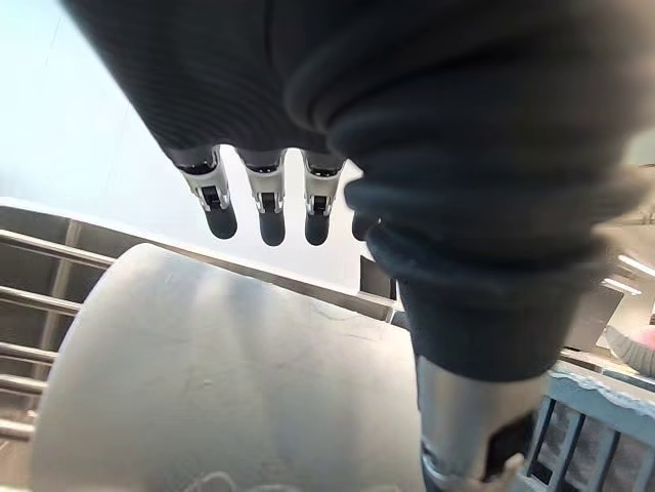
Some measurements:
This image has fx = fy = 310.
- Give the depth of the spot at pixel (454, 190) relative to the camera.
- roughly 0.05 m
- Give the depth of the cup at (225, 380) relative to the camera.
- roughly 0.12 m
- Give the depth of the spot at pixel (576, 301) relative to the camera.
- roughly 0.06 m
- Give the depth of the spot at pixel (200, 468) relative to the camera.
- roughly 0.10 m
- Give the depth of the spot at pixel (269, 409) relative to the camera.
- roughly 0.11 m
